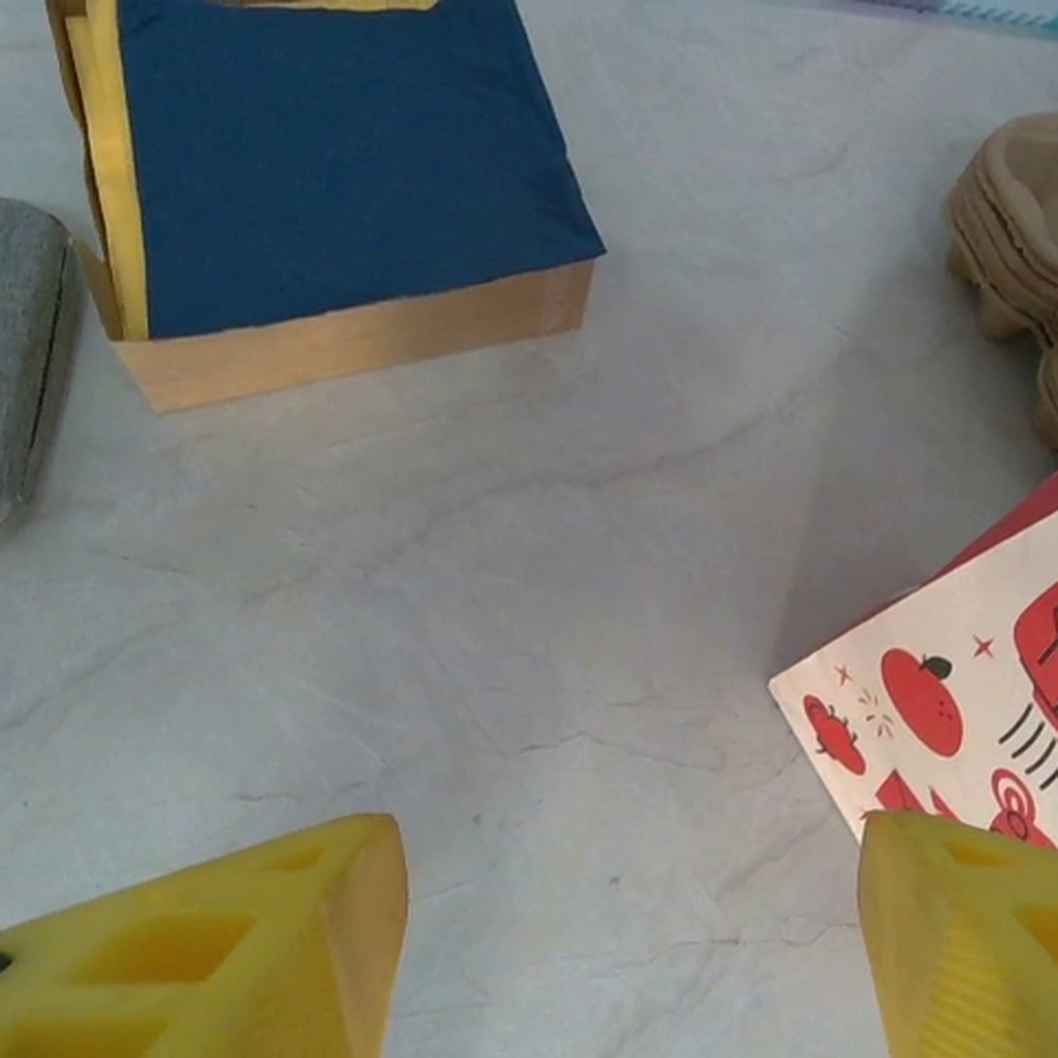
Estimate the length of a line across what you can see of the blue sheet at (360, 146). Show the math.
Actual size ≈ 19.8 cm
Edge pixels: (138, 169), (559, 126)
Apparent size = √((559 − 138)² + (169 − 126)²) = 423 px
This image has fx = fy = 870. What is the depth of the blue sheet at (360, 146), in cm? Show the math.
Depth = focal length × actual size ÷ apparent size = 870 × 19.8 ÷ 423 = 40.7 cm
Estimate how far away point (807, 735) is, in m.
0.375
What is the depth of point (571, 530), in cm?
40.1
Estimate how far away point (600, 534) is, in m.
0.403
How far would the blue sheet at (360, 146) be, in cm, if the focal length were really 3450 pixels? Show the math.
Depth = focal length × actual size ÷ apparent size = 3450 × 19.8 ÷ 423 = 161.5 cm
